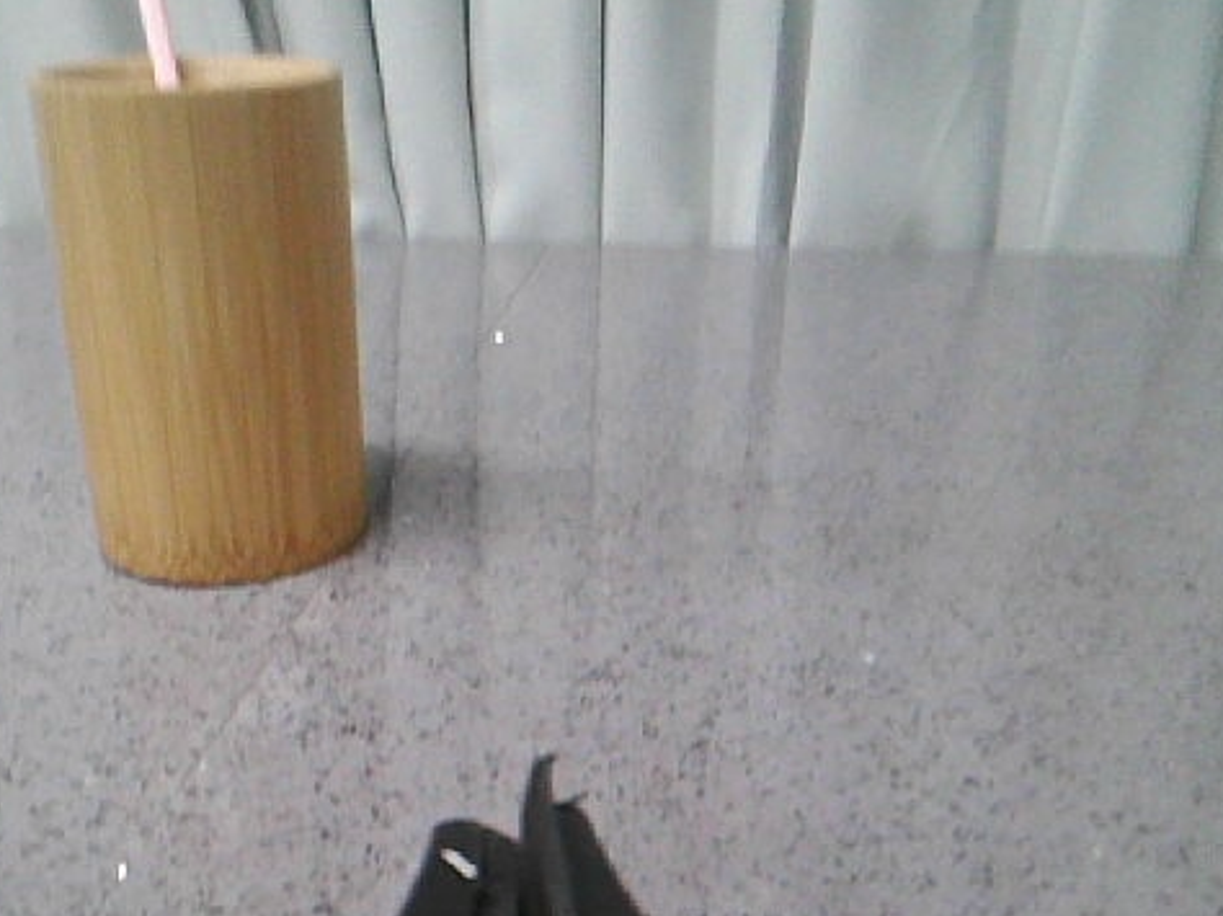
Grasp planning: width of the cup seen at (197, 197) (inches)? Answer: 3.0 in
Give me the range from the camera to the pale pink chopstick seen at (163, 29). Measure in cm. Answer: 35.6 cm
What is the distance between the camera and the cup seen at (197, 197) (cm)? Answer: 31.1 cm
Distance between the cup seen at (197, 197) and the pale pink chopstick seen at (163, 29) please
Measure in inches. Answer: 3.0 in
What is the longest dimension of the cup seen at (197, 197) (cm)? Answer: 15.1 cm
